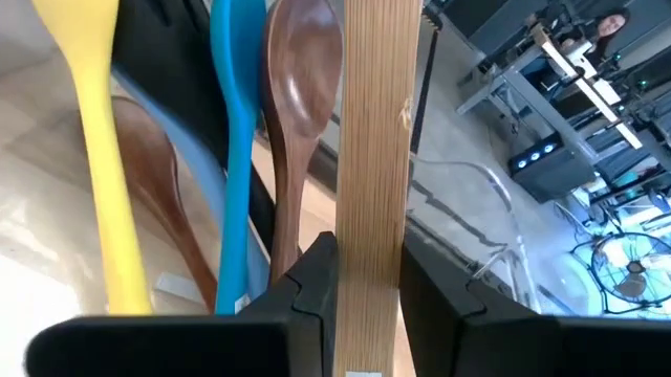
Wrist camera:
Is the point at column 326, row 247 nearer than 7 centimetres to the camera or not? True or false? False.
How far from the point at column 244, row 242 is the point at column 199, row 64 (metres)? Around 0.069 metres.
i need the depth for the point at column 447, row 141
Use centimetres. Around 259.6 centimetres.
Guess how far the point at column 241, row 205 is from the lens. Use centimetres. Around 13.5 centimetres.
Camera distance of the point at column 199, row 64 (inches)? Around 4.9 inches.
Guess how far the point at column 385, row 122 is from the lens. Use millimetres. Around 83 millimetres.
